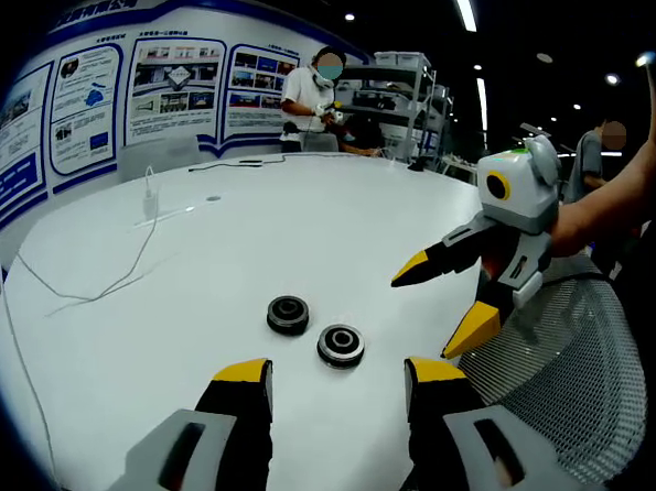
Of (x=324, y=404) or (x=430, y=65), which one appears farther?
(x=430, y=65)

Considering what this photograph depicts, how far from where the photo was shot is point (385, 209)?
605mm

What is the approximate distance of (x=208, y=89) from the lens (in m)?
1.677

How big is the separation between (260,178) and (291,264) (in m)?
0.532

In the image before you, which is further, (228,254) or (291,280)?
(228,254)

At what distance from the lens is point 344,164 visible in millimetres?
1211

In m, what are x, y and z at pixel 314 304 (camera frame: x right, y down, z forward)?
(-0.016, 0.069, 0.269)

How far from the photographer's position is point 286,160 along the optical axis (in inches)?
45.71

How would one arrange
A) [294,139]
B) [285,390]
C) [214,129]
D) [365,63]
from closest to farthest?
[285,390], [294,139], [214,129], [365,63]

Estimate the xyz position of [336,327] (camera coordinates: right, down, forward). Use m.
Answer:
(0.008, 0.079, 0.216)

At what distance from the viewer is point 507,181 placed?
143mm

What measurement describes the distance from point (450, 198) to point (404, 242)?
604 millimetres

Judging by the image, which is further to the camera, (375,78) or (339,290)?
(375,78)

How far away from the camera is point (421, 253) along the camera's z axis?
233 mm

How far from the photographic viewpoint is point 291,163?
3.576ft

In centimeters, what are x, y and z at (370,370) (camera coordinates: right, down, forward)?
(4.0, 11.7, 19.5)

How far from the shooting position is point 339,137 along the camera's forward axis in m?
1.763

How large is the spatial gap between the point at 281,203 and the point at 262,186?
0.162 meters

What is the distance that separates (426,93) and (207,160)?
2891 mm

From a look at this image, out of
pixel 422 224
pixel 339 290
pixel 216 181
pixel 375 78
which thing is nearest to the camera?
pixel 339 290

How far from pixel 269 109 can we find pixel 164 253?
265.2 cm

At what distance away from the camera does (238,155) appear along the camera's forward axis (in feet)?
7.807

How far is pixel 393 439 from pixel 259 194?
606 millimetres
